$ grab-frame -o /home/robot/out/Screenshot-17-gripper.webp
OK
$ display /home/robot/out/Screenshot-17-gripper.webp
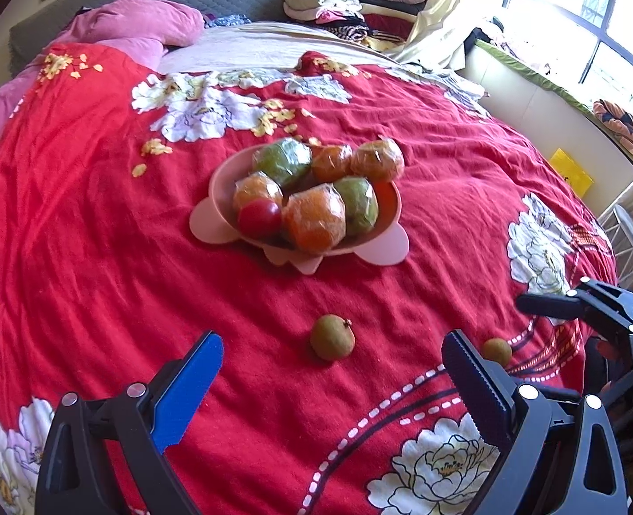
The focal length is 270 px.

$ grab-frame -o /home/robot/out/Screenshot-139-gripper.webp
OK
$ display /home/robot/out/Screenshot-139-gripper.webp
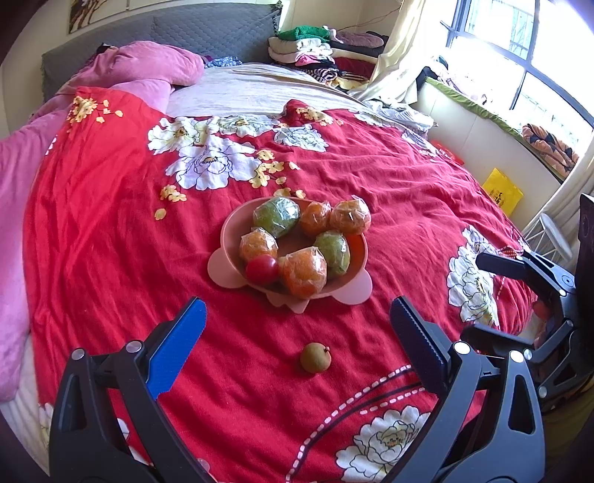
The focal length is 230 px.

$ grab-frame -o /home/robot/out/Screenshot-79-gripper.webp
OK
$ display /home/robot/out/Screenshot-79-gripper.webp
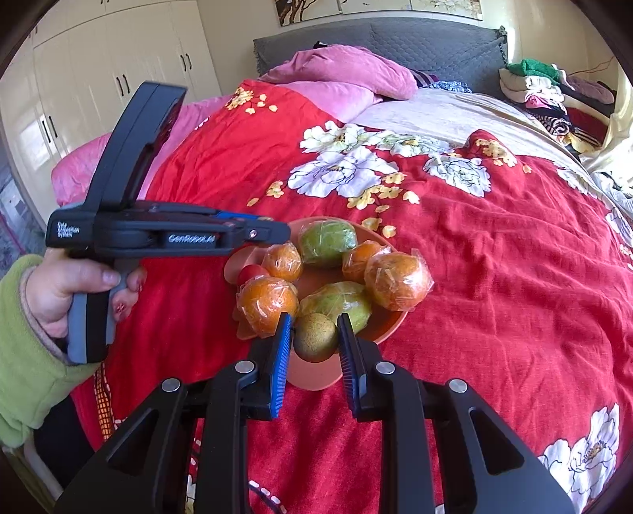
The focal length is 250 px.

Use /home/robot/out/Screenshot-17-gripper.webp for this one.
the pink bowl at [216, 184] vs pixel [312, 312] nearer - Pixel [312, 312].
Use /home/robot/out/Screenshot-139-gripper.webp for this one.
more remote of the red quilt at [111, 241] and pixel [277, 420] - The red quilt at [111, 241].
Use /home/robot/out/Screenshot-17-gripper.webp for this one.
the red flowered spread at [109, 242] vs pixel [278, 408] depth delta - 42 mm.
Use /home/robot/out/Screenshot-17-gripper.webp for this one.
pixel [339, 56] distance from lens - 652 mm.
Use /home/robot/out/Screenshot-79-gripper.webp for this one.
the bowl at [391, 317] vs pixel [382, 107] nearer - The bowl at [391, 317].
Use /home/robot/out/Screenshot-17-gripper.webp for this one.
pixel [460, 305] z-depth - 180 mm.
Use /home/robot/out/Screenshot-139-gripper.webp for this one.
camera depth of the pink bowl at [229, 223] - 245 mm.
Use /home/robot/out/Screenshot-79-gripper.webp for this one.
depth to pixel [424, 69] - 1260 mm.
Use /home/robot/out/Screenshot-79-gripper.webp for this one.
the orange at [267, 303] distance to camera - 153 mm.
